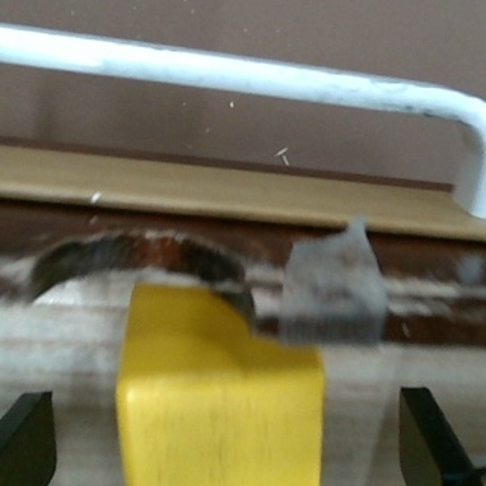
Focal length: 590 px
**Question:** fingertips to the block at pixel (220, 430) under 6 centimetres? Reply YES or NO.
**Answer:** YES.

